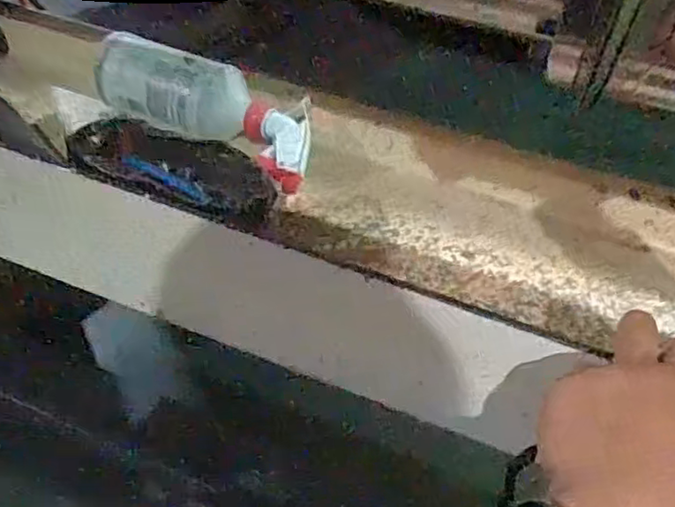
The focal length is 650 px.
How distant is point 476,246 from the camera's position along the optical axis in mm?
515

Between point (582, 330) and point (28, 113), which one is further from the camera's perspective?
point (28, 113)

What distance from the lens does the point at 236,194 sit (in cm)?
52.5

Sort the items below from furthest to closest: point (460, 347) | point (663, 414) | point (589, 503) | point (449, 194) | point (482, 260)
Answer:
point (449, 194)
point (482, 260)
point (460, 347)
point (663, 414)
point (589, 503)

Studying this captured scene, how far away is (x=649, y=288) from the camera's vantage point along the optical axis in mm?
491

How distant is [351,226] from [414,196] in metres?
0.07

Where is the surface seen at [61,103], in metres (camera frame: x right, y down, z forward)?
(-0.265, -0.144, 0.635)

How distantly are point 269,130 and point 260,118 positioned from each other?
0.064ft

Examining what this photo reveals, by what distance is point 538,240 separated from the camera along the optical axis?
529 mm

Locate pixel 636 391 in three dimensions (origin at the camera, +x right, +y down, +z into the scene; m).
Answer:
(0.147, 0.068, 0.317)

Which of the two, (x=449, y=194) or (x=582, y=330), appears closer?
(x=582, y=330)

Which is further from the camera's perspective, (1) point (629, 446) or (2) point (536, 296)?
(2) point (536, 296)

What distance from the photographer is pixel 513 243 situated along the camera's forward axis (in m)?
0.52

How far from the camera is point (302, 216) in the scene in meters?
0.52

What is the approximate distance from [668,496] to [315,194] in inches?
13.63

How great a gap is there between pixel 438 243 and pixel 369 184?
91 millimetres

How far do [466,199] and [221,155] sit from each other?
0.687 ft

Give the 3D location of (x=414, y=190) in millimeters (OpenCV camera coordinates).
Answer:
(66, -55, 563)

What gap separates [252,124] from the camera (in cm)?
56.1

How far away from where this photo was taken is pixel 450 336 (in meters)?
0.40

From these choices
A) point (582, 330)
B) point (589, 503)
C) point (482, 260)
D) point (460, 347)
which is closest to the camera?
point (589, 503)

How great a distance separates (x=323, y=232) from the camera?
0.51m

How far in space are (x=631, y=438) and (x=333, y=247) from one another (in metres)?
0.26
